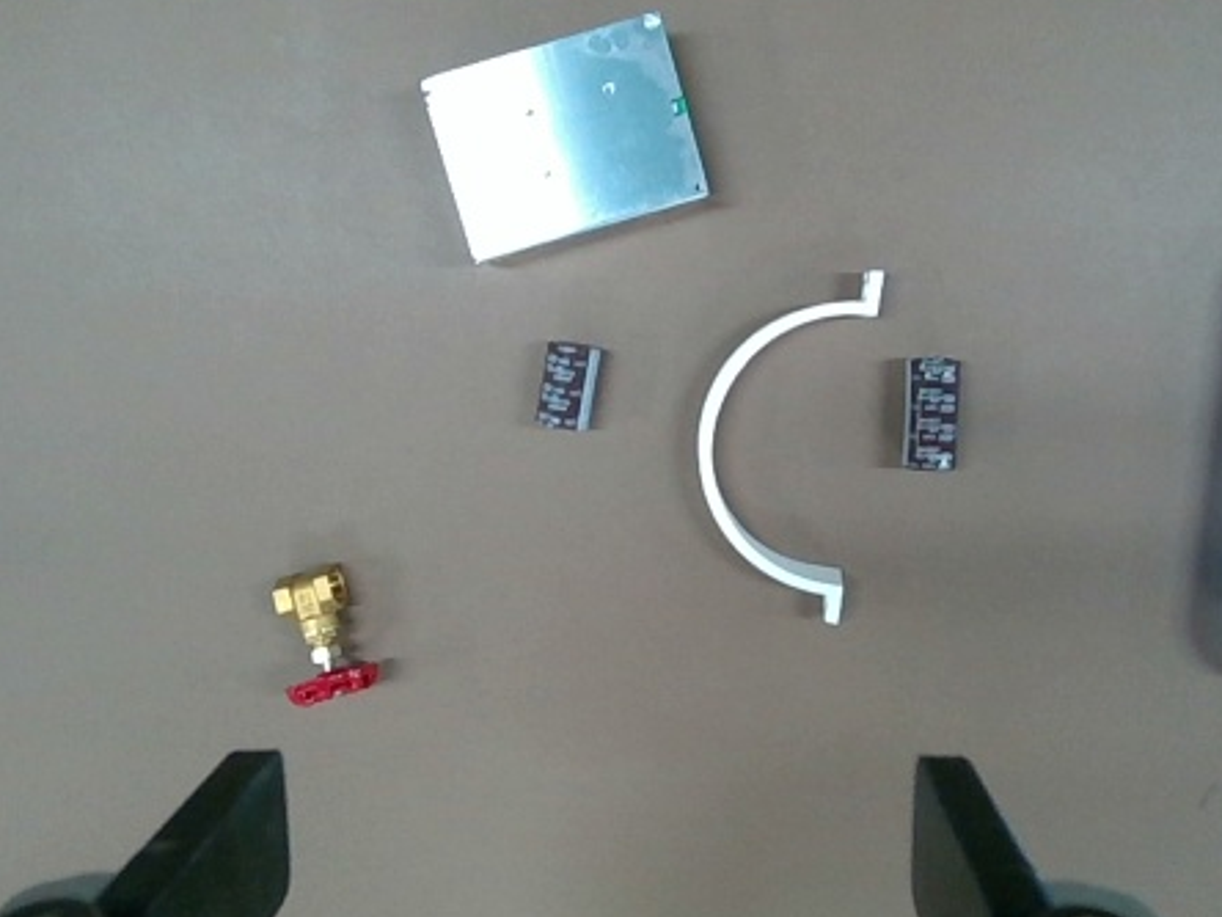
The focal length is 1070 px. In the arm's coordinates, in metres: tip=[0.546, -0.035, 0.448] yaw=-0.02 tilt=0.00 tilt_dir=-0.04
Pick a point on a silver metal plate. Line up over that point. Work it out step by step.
Silver metal plate: at (562, 136)
Where the gripper would land: (646, 449)
Offset right in the picture ≈ -0.040 m
Offset up in the picture ≈ 0.172 m
Picture right, in the arm's axes = (cos(yaw), sin(yaw)) = (cos(-0.02), sin(-0.02)) = (1.000, -0.020)
Picture up, in the arm's axes = (-sin(yaw), cos(yaw)) = (0.020, 1.000)
Move = offset right * picture right + offset up * picture up = -0.040 * (1.000, -0.020) + 0.172 * (0.020, 1.000) = (-0.037, 0.173) m
Goal = tip + move = (0.546, -0.035) + (-0.037, 0.173) = (0.509, 0.138) m
Distance to move = sqrt((-0.037)^2 + 0.173^2) = 0.177 m
Already lined up (within 0.02 m)? 0.177 >= 0.02, so no
